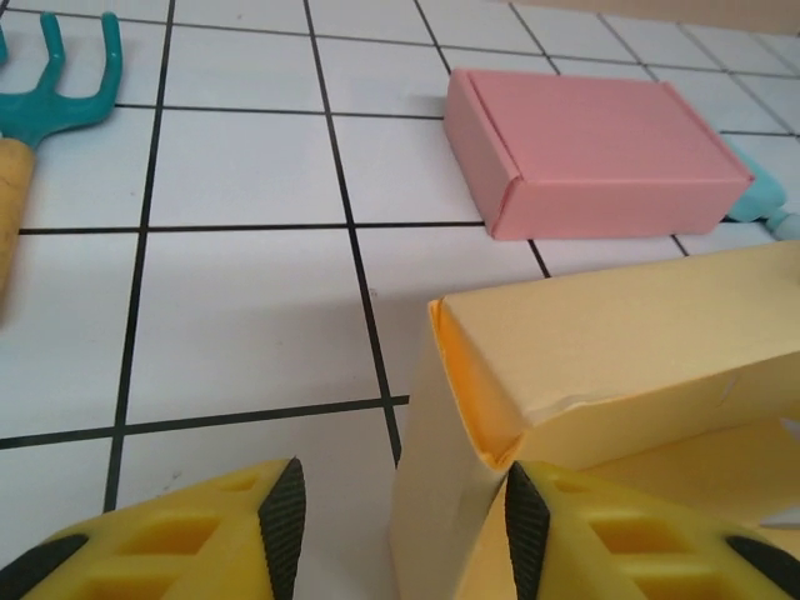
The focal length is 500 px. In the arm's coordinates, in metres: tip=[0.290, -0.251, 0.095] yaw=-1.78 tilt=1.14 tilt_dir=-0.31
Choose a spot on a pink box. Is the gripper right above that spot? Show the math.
Pink box: at (565, 156)
Spot straight below the gripper: (347, 570)
Offset right in the picture ~ 0.097 m
Offset up in the picture ~ 0.190 m
Picture right, in the arm's axes = (cos(yaw), sin(yaw)) = (cos(-1.78), sin(-1.78)) = (-0.208, -0.978)
Picture up, in the arm's axes = (-sin(yaw), cos(yaw)) = (0.978, -0.208)
Move = offset right * picture right + offset up * picture up = 0.097 * (-0.208, -0.978) + 0.190 * (0.978, -0.208) = (0.166, -0.134) m
Target = tip + move = (0.290, -0.251) + (0.166, -0.134) = (0.456, -0.385) m
Length of the move = sqrt(0.166**2 + (-0.134)**2) = 0.213 m
Lined up (within 0.02 m)? 0.213 >= 0.02, so no
